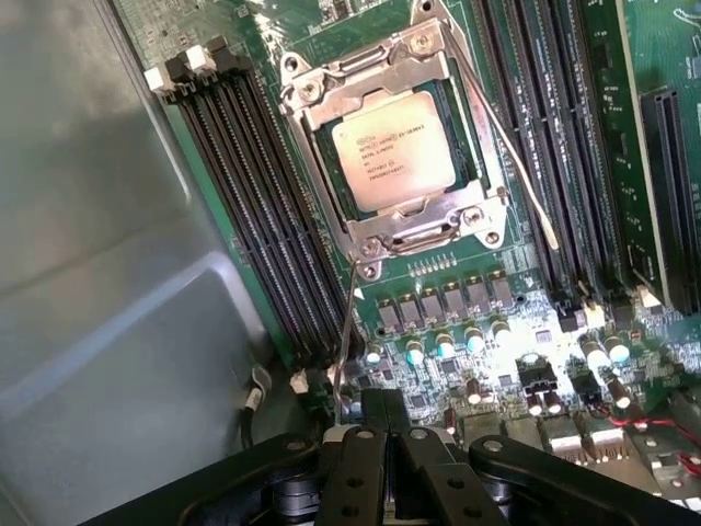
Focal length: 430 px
Input: How far off is point (643, 102) from whoever took this picture, in centimetres? Use a full sentence.
Output: Relative to the camera, point (643, 102) sits at a depth of 15.4 cm.
Input: How far off is point (225, 218) from whoever took this picture, in centimetres? Use a full sentence.
Output: Relative to the camera, point (225, 218) sits at a depth of 20.6 cm.
Input: How far off is point (394, 35) from whoever took this picture, in centimetres? Use a full sentence.
Output: Relative to the camera, point (394, 35) sits at a depth of 16.0 cm.
Input: How far off is point (96, 123) from whoever took this picture, in centimetres? Use a full sentence.
Output: Relative to the camera, point (96, 123) sits at a depth of 15.7 cm.
